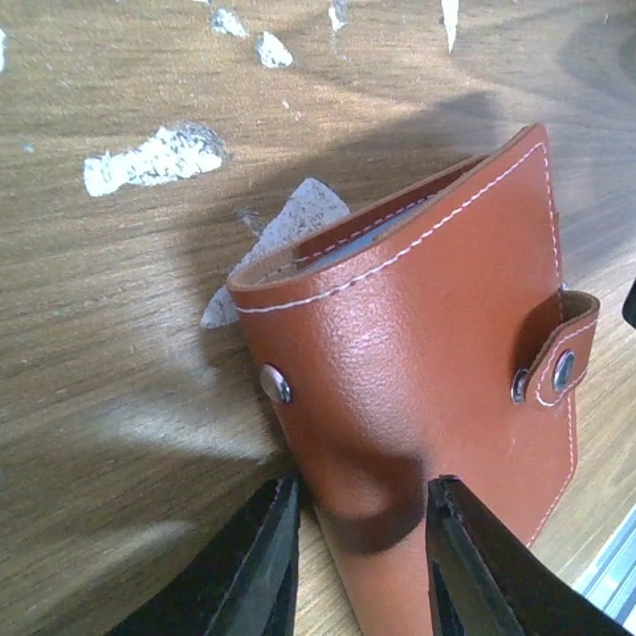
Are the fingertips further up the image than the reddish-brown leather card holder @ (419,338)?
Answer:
No.
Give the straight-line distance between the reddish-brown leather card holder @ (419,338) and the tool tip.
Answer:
Close to 35 millimeters.
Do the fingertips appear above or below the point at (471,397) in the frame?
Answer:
The fingertips appear below the point at (471,397) in the frame.
